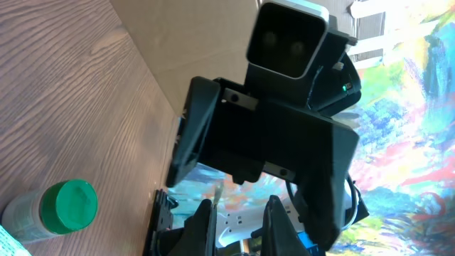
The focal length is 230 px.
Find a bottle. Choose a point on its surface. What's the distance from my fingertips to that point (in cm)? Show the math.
Where the fingertips would meet: at (225, 210), depth ~ 9.5 cm
Bottle: at (50, 212), depth ~ 26.9 cm
Ahead = object depth - fingertip depth = 26.9 - 9.5 = 17.4 cm
Right of the fingertips ~ -20.8 cm
Down from the fingertips ~ 6.6 cm
Straight-line distance = sqrt(ahead**2 + right**2 + down**2) = sqrt(17.4**2 + (-20.8)**2 + 6.6**2) = 27.9 cm
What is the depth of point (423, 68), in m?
1.04
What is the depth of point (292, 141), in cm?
16.7
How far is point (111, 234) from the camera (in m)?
0.45
